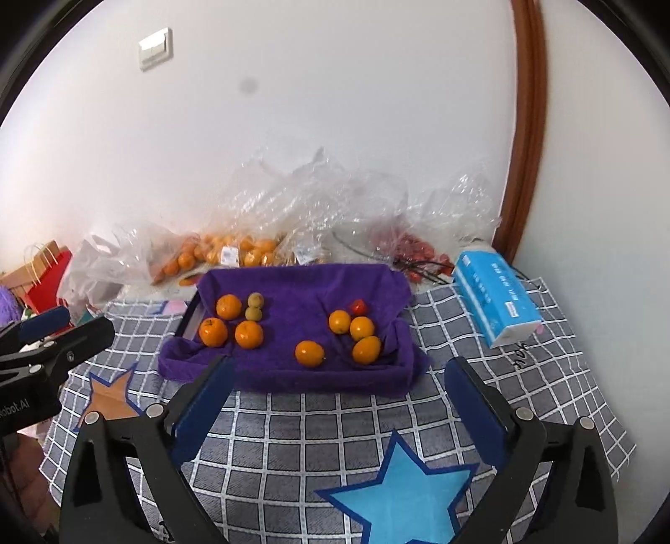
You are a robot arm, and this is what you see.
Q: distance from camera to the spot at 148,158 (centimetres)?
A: 42.0 centimetres
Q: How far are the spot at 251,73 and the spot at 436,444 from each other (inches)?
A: 25.3 inches
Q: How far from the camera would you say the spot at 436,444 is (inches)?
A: 9.0 inches
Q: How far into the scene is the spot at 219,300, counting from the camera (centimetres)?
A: 37.6 centimetres
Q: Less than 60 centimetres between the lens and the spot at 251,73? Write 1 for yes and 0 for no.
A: 1
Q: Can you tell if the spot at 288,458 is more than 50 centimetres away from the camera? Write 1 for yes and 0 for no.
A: 0
